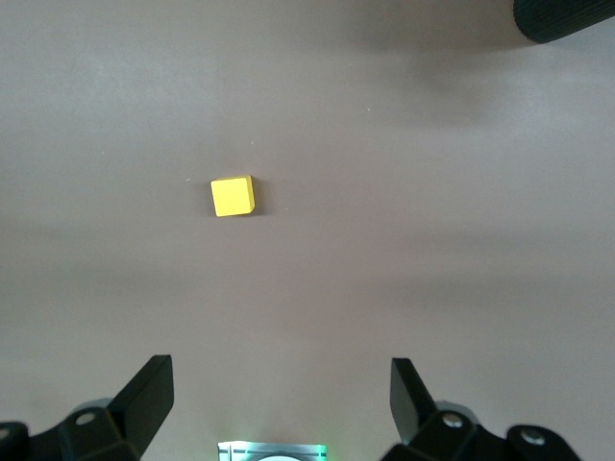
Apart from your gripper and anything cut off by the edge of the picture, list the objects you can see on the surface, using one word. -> Block
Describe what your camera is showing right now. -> A small yellow block sits on a plain grey surface, with two black gripper fingers and a glowing greenish-white piece at the bottom edge and part of a dark ridged object in the top right corner.
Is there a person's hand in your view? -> No, there is no hand in view.
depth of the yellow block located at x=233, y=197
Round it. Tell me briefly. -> The depth is 52 centimetres.
